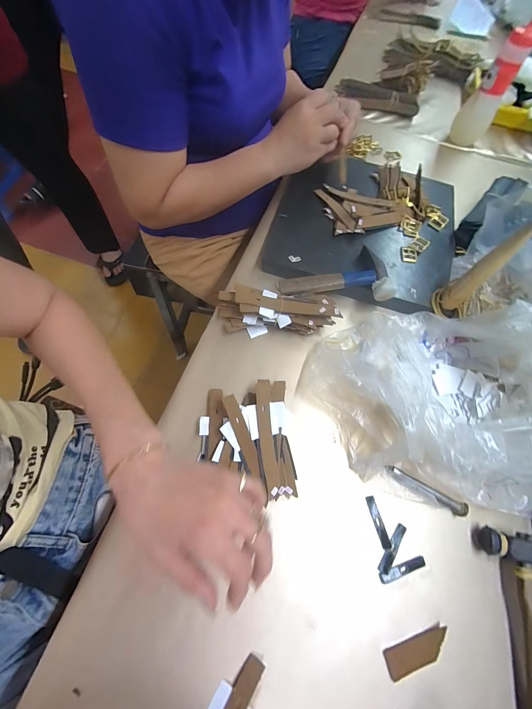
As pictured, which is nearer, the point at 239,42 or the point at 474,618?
the point at 474,618

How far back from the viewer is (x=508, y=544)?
0.30 meters

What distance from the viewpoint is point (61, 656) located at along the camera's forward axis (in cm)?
24.9

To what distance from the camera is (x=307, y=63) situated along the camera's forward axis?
100.6cm

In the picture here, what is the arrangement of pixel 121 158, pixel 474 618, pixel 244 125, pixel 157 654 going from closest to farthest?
pixel 157 654
pixel 474 618
pixel 121 158
pixel 244 125

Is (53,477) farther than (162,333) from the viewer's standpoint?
No

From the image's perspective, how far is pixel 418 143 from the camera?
63.9 centimetres

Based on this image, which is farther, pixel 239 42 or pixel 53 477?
pixel 239 42

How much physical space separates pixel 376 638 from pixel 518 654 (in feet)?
0.46

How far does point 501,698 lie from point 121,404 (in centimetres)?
45.1

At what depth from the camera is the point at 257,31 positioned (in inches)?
16.22

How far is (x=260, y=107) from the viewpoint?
43.1 cm

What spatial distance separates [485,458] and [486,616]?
0.17m

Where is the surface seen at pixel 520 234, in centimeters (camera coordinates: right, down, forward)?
(28.0, -13.3, 31.5)

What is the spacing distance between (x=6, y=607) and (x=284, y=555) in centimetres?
29.8

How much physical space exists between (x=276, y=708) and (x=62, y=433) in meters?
0.35

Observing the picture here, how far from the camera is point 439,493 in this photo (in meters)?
0.33

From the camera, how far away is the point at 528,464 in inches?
11.15

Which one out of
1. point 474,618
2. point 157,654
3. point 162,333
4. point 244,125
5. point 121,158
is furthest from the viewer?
point 162,333

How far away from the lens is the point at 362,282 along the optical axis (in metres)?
0.41

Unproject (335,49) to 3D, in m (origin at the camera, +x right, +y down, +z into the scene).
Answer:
(0.232, -1.023, 0.957)

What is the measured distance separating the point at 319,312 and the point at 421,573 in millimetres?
315

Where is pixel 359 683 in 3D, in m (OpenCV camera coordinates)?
(0.087, 0.306, 0.265)
